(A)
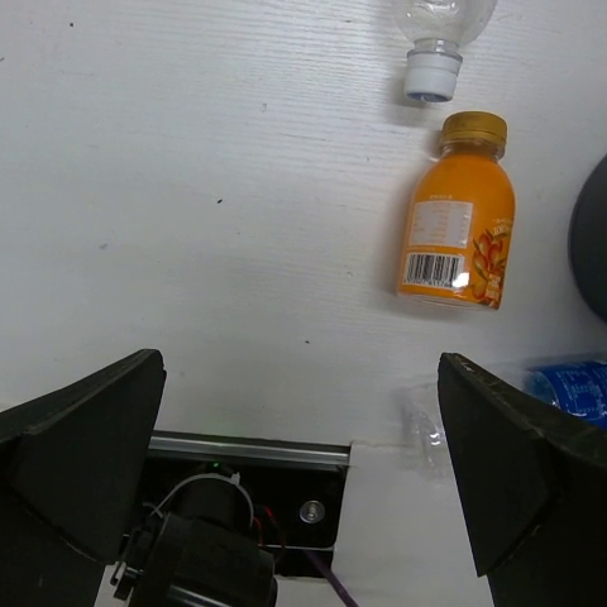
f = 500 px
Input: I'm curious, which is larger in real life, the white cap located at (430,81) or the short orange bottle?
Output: the short orange bottle
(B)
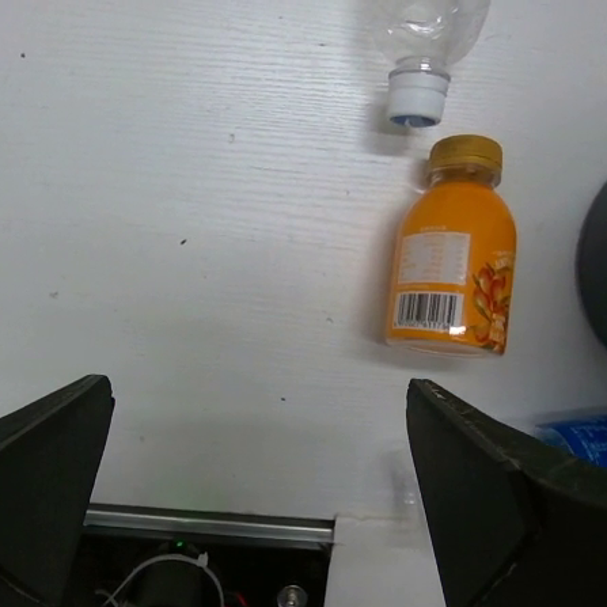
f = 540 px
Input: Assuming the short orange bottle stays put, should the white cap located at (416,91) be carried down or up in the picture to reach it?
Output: down
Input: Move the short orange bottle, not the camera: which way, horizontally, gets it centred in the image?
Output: left
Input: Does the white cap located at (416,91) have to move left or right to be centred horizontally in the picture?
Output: left
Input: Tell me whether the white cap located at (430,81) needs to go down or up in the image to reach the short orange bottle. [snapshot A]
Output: down
